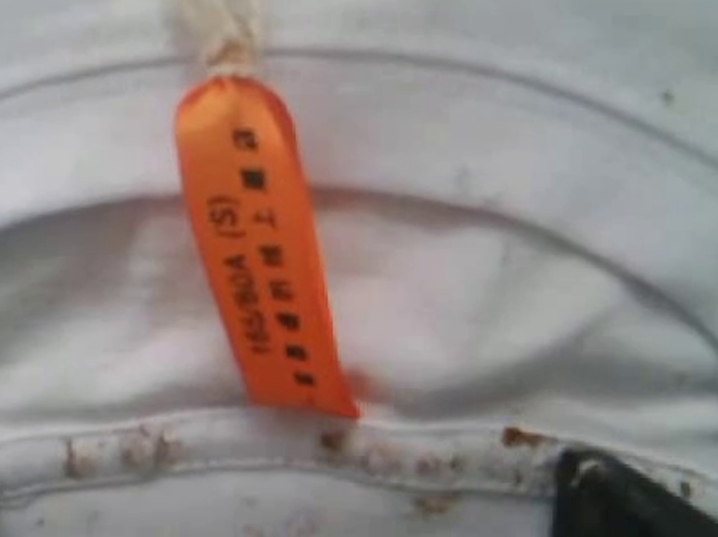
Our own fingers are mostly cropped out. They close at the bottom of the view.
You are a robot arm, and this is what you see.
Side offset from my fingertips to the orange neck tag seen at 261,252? 1 mm to the left
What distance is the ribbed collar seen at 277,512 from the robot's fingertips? ~5 mm
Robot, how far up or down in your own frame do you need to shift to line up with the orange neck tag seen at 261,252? 42 mm up
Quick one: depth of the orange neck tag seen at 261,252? ~99 mm
